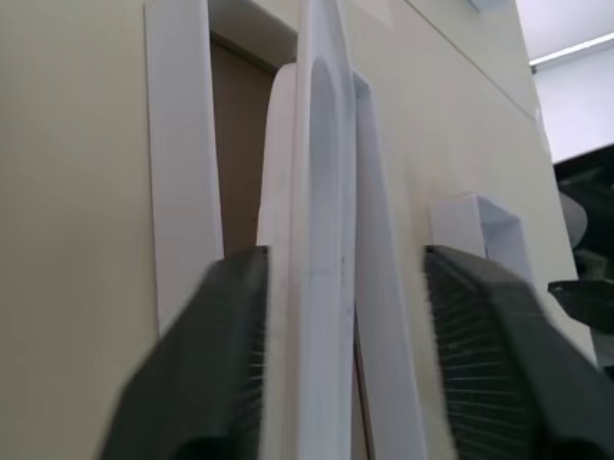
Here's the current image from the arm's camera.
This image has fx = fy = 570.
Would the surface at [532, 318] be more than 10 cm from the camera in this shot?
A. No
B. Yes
A
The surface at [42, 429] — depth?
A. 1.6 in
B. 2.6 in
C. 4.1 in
C
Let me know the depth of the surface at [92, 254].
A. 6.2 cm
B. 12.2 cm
B
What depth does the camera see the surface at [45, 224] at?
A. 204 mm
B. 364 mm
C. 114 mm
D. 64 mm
C
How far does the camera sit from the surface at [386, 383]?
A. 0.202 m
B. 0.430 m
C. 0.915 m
A
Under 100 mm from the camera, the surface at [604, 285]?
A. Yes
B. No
B
